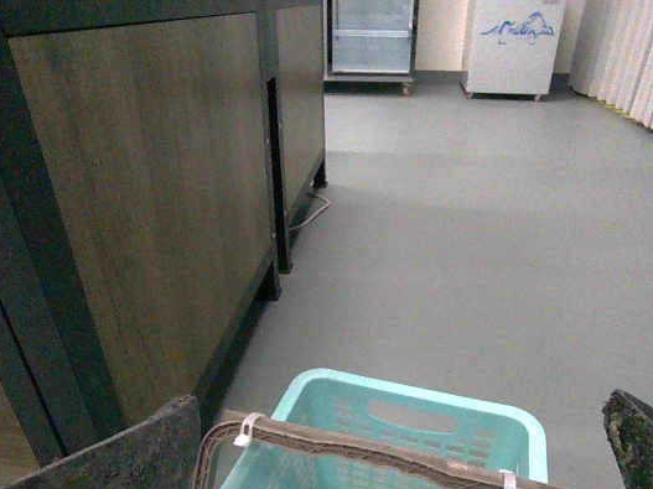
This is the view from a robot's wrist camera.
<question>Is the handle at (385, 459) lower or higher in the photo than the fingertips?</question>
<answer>lower</answer>
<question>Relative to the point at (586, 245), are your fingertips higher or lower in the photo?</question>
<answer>lower</answer>
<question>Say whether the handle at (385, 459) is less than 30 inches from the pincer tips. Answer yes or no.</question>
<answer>yes</answer>
